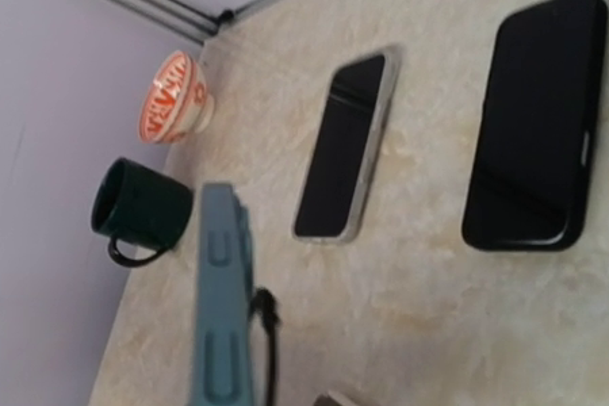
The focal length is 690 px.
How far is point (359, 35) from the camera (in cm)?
57.2
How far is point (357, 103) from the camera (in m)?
0.517
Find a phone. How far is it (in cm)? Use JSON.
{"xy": [540, 107], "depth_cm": 35.4}
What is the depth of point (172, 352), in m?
0.676
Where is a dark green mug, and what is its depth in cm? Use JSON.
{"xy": [141, 209], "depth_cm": 72.5}
